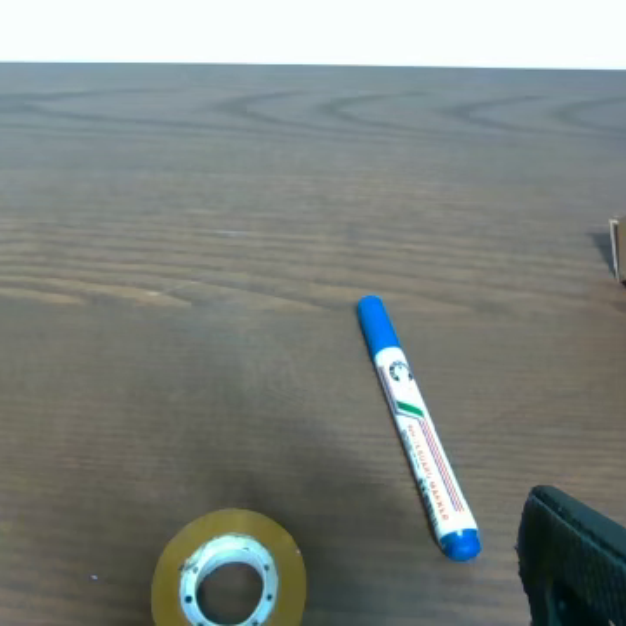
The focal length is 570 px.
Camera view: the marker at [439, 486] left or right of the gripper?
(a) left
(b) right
b

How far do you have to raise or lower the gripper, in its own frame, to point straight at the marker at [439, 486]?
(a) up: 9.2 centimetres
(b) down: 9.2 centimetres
b

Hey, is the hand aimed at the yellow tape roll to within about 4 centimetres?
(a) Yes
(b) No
b

